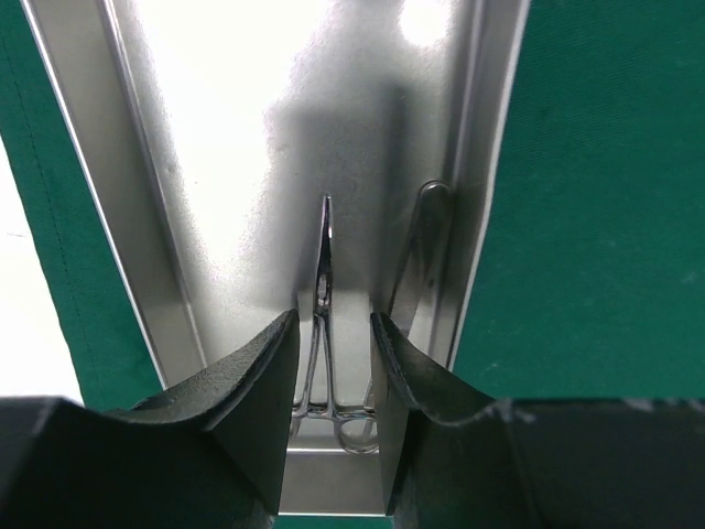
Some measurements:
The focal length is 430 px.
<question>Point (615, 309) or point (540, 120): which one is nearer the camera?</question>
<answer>Point (540, 120).</answer>
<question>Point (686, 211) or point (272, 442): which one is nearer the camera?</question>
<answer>Point (272, 442).</answer>
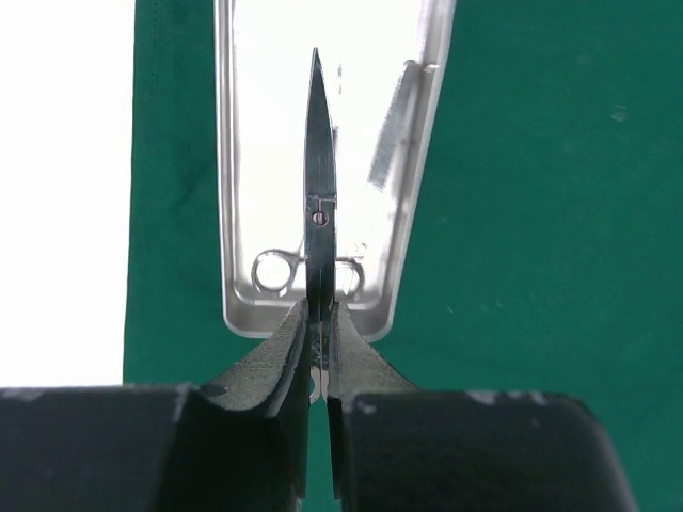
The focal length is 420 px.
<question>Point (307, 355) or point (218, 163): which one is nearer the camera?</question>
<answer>Point (307, 355).</answer>
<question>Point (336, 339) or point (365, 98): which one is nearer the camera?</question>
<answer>Point (336, 339).</answer>
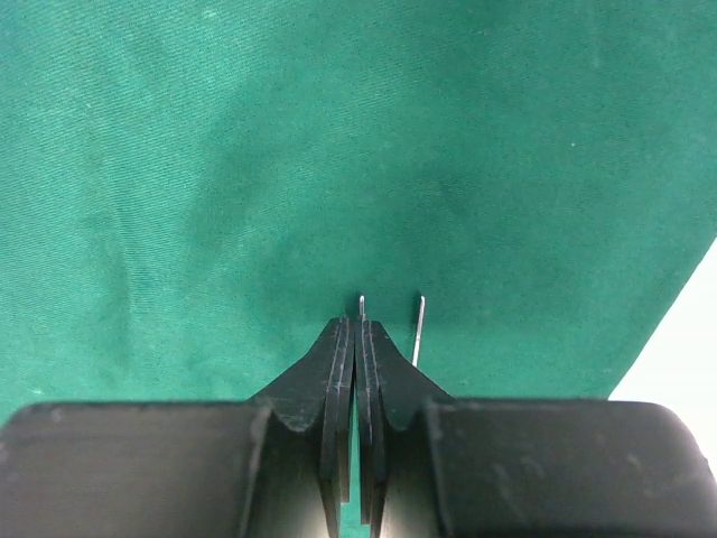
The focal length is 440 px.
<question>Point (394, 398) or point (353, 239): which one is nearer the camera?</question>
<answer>Point (394, 398).</answer>
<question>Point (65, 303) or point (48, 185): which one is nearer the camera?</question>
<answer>Point (48, 185).</answer>
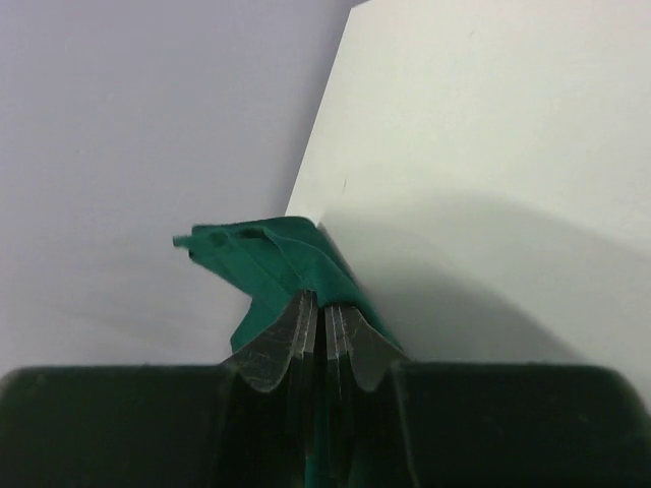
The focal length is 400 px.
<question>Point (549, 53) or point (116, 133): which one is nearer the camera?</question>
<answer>Point (549, 53).</answer>
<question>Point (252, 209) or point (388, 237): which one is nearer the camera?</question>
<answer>Point (388, 237).</answer>
